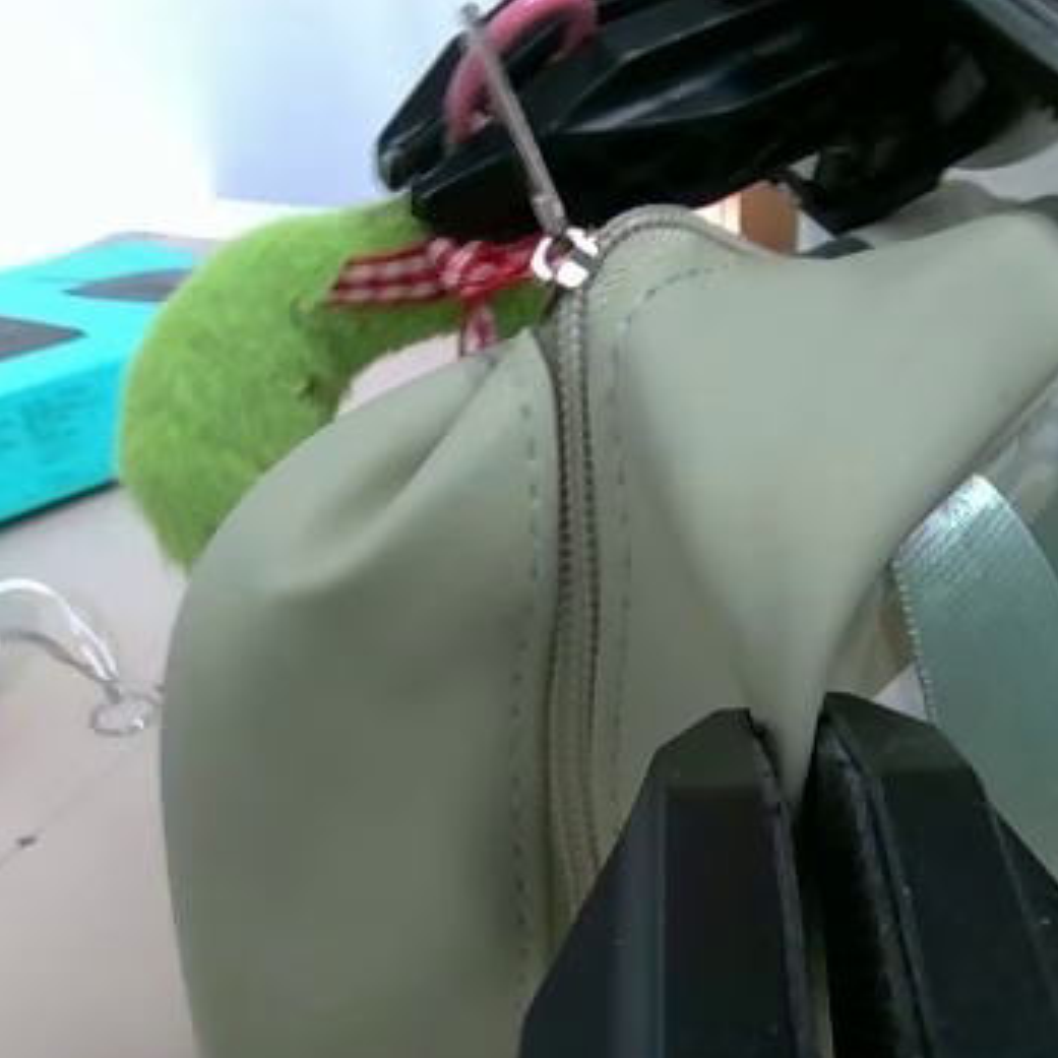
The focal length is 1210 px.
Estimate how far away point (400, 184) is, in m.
0.157
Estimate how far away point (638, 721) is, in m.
0.119
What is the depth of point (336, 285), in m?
0.154
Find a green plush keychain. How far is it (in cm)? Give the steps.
Position in the image: (248, 358)
Edge pixels: (120, 466), (444, 238)
Apparent size = √((444 − 120)² + (466 − 238)²) = 396 px
Physical size ≈ 5.2 cm
Depth = focal length × physical size ÷ apparent size = 1210 × 5.2 ÷ 396 = 15.9 cm
